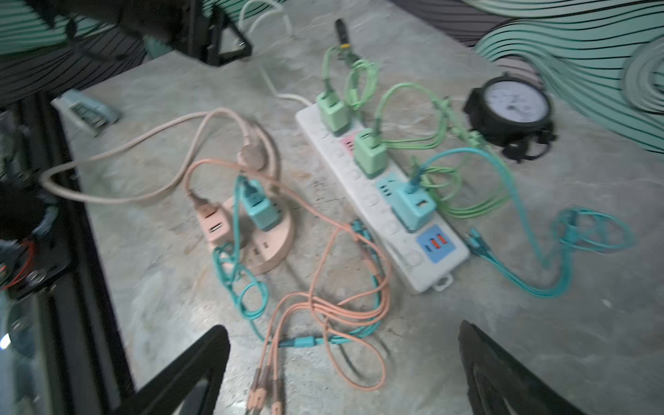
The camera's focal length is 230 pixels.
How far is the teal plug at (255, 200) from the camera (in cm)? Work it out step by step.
Real size ≈ 6.1 cm
Endpoints: (242, 181), (273, 227)
Apparent size = √((273 - 242)² + (227 - 181)²) = 55 px
Depth = focal length · real size / apparent size = 230 · 6.1 / 55 = 25.5 cm
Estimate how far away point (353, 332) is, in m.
0.25
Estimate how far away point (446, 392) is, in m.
0.08
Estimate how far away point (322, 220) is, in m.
0.32
